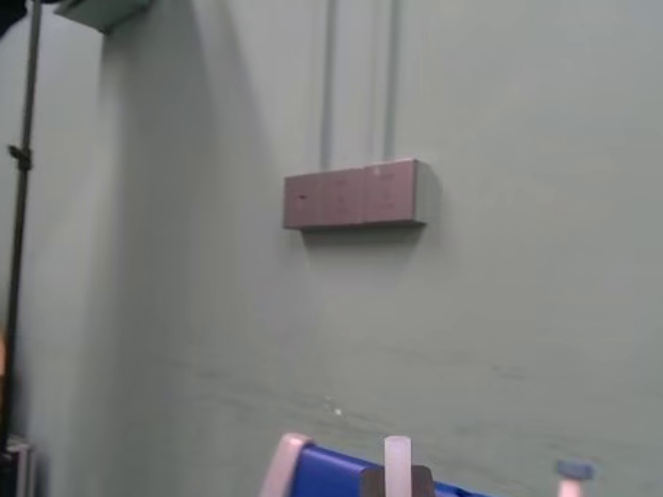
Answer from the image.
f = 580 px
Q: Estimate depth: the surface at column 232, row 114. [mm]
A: 1150
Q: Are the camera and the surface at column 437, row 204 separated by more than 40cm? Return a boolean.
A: True
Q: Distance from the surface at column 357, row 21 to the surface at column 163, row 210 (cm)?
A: 60.8
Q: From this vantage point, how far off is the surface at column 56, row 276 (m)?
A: 1.649
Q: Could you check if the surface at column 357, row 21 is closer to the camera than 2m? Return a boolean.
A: True
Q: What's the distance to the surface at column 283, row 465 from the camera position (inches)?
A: 15.8
